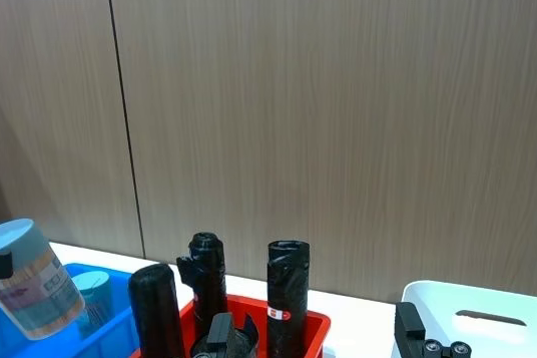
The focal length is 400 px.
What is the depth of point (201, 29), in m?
0.577
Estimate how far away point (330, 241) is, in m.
0.615
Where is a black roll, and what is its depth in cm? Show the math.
Position in the image: (289, 263)
Opposite edges: (267, 313), (305, 313)
Apparent span = 305 - 267 = 38 px
Real span ≈ 4.0 cm
Depth = focal length × real span / apparent span = 400 × 4.0 / 38 = 42.1 cm
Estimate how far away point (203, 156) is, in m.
0.640
